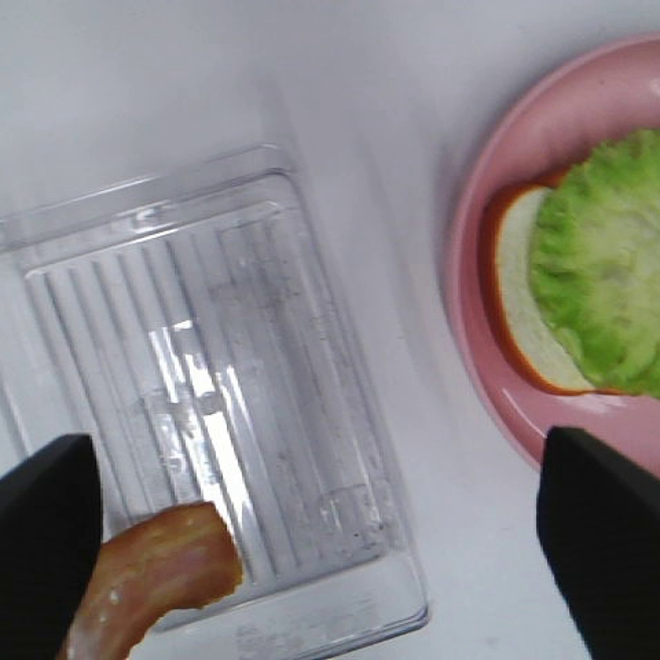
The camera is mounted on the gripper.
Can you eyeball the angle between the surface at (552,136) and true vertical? 73°
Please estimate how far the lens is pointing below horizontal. 82°
